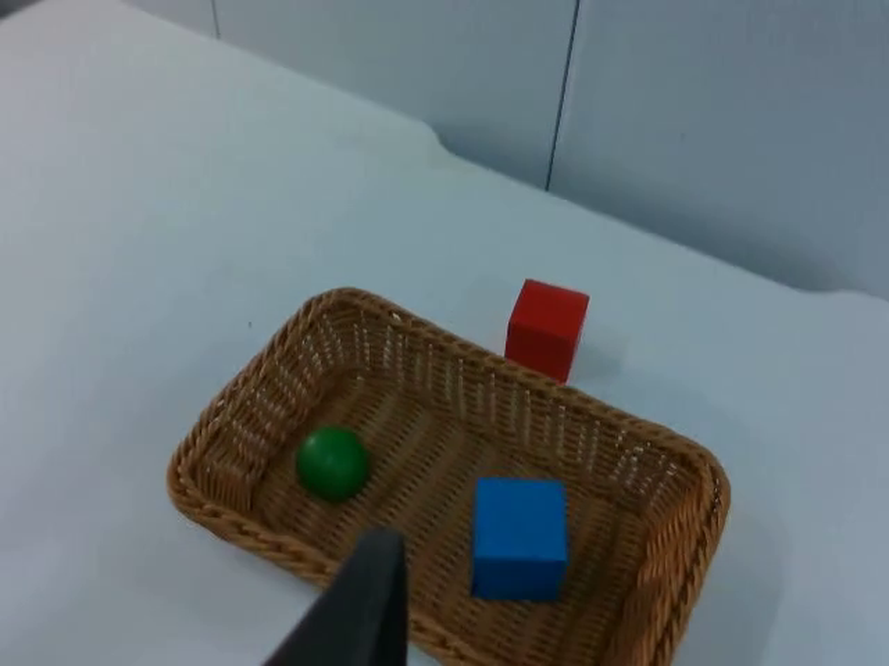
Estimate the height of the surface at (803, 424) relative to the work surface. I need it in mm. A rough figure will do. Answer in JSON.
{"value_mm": 0}

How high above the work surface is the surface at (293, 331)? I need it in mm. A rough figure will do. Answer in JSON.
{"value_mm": 58}

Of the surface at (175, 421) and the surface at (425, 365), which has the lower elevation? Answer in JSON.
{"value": "surface at (175, 421)"}

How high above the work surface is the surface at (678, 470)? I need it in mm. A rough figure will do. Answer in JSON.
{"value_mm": 53}

